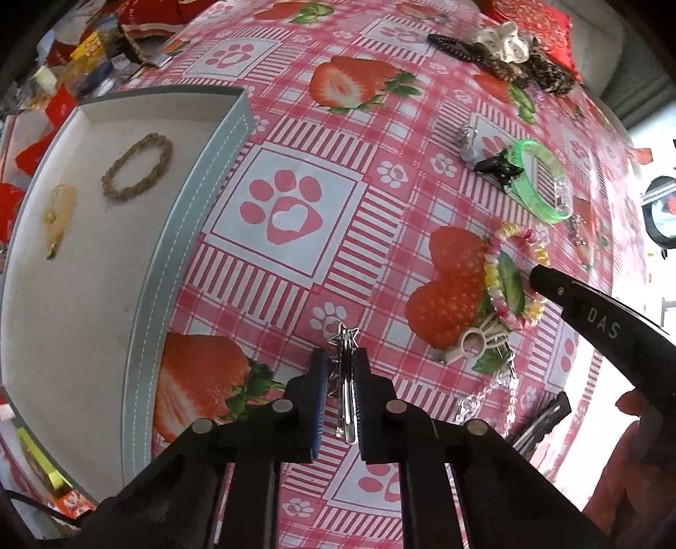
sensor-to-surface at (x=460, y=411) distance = 0.14 m
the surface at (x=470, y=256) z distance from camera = 0.15 m
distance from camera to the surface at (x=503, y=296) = 0.14 m
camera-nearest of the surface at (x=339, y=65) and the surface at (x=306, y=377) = the surface at (x=306, y=377)
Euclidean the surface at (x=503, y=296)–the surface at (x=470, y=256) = 0.03 m
